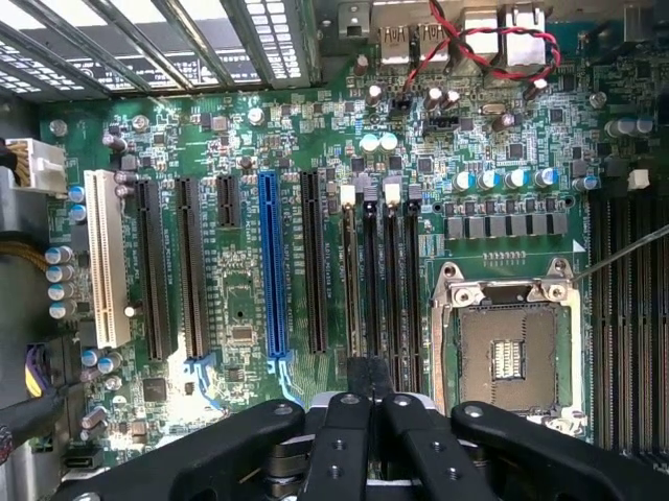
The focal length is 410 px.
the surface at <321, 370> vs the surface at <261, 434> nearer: the surface at <261, 434>
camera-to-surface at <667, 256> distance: 8.2 inches
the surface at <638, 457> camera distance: 8.3 inches
